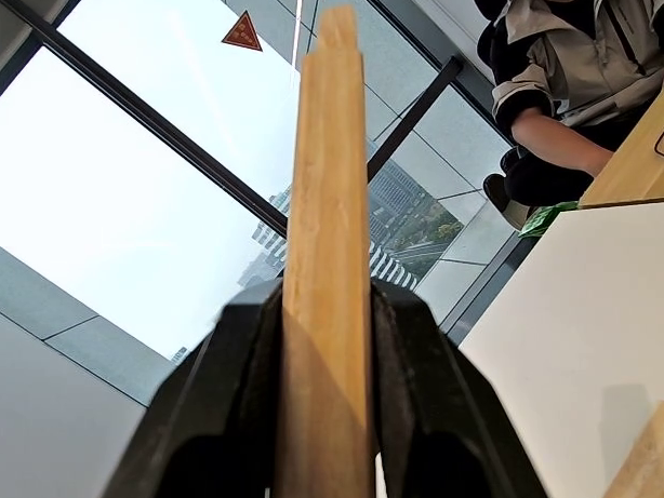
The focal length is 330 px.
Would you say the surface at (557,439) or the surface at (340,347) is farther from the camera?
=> The surface at (557,439).
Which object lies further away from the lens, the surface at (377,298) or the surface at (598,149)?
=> The surface at (598,149).
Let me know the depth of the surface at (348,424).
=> 6.7 cm.
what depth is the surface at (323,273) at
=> 8.2 cm.
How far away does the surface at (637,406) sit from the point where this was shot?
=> 28.7 cm.
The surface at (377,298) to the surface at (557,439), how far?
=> 36.8 cm.
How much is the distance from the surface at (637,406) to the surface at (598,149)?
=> 62.6 cm.
